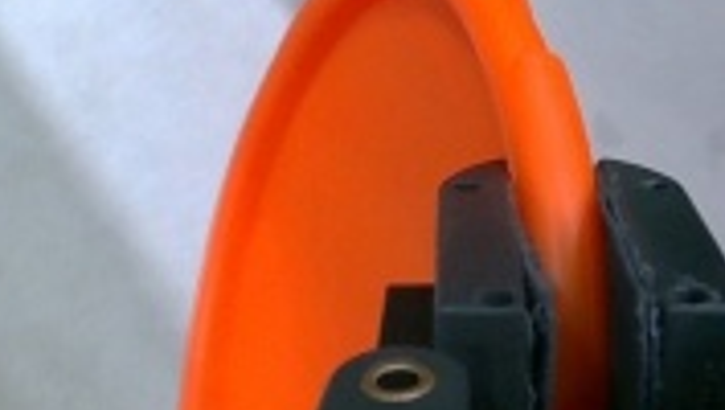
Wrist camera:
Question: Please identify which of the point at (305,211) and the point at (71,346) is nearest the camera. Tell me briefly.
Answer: The point at (305,211), by the look of it.

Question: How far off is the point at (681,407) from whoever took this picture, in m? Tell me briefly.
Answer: Roughly 0.074 m from the viewpoint.

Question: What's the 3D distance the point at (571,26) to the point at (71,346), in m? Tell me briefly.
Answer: ~0.239 m

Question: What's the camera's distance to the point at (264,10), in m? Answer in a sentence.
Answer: It's 0.431 m away.

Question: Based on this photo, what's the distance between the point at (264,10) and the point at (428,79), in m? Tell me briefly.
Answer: Looks like 0.268 m.

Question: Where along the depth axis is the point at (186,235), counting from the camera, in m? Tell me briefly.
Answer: Somewhere near 0.384 m.

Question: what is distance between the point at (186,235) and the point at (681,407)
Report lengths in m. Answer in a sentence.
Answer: It comes to 0.325 m.

